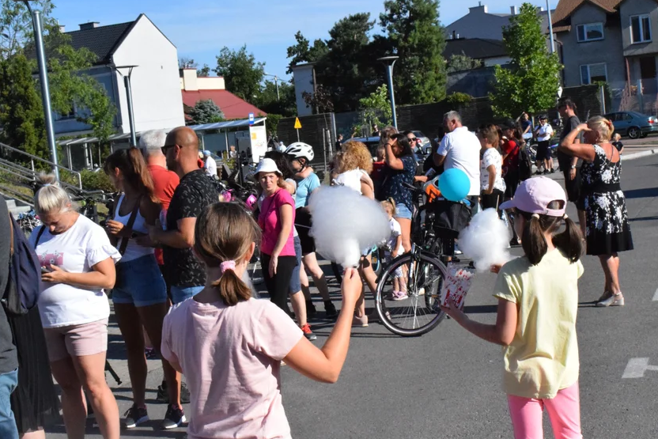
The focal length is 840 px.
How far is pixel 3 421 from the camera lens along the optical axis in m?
3.56

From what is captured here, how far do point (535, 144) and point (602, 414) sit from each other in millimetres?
23046

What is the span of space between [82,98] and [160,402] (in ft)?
133

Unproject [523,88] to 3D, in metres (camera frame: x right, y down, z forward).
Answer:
(9.74, -6.56, 41.78)

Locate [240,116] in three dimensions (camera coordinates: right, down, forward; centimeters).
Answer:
(-762, -890, 7341)

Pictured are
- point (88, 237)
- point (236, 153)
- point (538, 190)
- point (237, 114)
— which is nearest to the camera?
point (538, 190)

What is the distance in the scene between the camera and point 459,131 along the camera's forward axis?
9064 millimetres

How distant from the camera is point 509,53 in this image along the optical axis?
42240 millimetres

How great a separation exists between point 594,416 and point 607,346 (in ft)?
5.50

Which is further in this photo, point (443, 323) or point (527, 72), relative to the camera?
point (527, 72)

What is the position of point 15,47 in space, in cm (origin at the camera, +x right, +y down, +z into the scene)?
(-1323, -725, 3628)

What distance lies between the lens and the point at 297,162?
8.62 metres

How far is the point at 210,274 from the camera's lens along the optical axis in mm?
2857

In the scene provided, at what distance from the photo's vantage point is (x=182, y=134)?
5839 millimetres

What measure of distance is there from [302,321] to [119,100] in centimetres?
5169

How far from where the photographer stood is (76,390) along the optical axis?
16.9 feet

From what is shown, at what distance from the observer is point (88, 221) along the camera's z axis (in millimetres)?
5055

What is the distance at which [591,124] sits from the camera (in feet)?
26.9

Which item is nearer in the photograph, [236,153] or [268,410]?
[268,410]

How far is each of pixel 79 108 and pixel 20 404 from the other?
45.5 metres

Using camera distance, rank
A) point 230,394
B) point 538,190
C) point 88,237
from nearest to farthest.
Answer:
point 230,394 < point 538,190 < point 88,237

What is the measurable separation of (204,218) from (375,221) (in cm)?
76

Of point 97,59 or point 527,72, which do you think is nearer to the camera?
point 527,72
